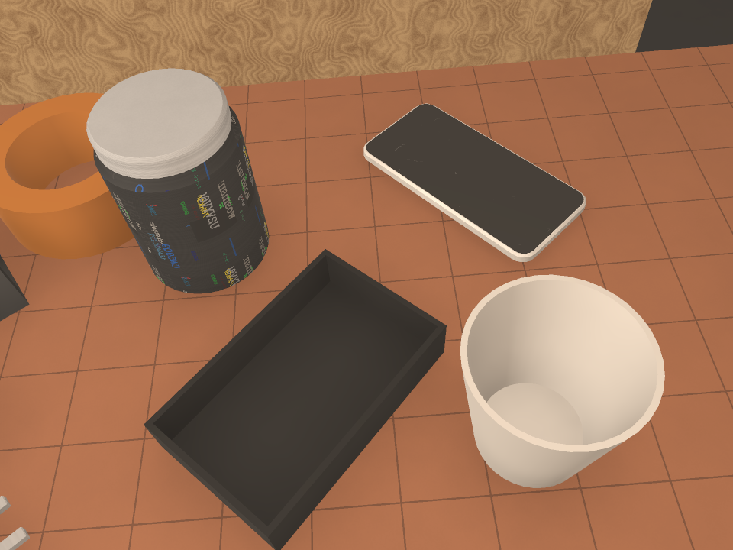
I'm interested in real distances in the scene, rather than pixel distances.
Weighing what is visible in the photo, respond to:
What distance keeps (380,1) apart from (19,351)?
2.189 ft

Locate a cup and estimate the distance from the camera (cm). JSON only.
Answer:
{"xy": [557, 376], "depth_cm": 36.2}

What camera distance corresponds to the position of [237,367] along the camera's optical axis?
38.5 cm

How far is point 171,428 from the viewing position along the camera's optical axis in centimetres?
36.0

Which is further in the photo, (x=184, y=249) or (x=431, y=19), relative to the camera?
(x=431, y=19)

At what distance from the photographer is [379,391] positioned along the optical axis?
377 mm

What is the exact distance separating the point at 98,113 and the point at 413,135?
0.23 m

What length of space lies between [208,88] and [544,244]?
0.753ft

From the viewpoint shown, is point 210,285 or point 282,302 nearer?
point 282,302

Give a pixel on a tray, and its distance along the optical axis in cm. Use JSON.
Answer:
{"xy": [298, 394], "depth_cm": 37.9}

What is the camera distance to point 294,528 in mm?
332

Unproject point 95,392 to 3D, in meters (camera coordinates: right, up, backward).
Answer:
(-0.161, -0.070, -0.390)

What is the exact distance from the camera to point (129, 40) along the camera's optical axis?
90.0 centimetres

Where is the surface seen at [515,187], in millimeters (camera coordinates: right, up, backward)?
(104, 61, -456)

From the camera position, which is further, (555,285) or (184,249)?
(184,249)

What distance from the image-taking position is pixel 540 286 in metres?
0.32

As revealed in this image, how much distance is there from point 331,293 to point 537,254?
5.41 inches

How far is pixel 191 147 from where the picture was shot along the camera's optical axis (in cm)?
33.4

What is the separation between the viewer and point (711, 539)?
1.066 feet
